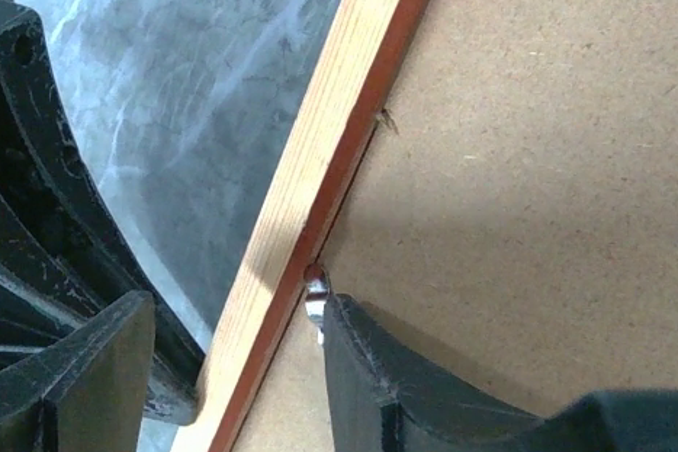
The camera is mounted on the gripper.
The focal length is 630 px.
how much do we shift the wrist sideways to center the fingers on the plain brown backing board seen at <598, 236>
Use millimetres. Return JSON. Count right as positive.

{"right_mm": 64}

